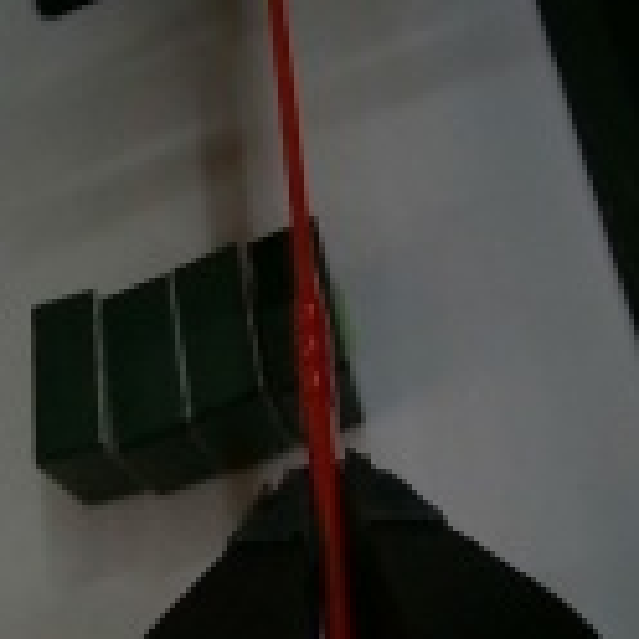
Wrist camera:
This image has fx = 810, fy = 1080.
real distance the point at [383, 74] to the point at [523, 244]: 77 mm.
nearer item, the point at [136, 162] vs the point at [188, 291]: The point at [188, 291].
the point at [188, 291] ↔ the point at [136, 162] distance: 88 mm.
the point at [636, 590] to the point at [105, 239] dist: 208 mm.
